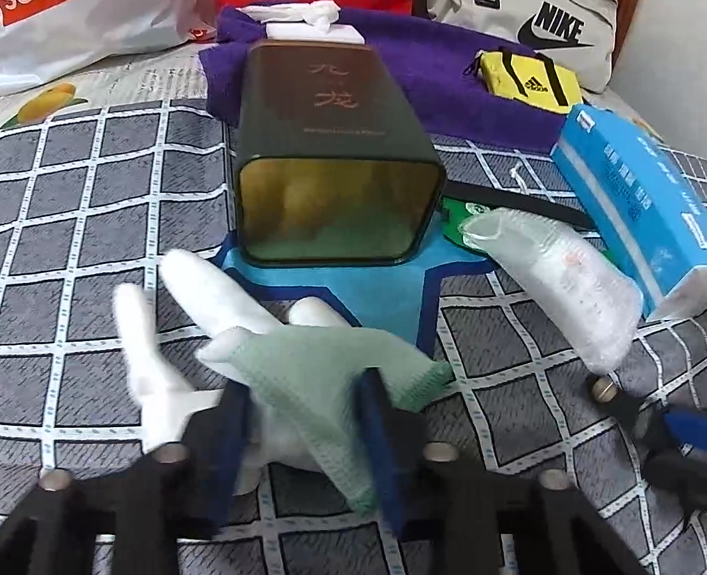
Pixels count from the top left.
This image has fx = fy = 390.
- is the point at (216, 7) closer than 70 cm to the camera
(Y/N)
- Y.
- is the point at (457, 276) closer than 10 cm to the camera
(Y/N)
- N.
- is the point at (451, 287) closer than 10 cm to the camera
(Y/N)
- N.
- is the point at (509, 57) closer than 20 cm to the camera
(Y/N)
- N.
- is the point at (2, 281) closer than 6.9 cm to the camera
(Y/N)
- N.
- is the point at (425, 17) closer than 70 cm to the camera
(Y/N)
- Y.
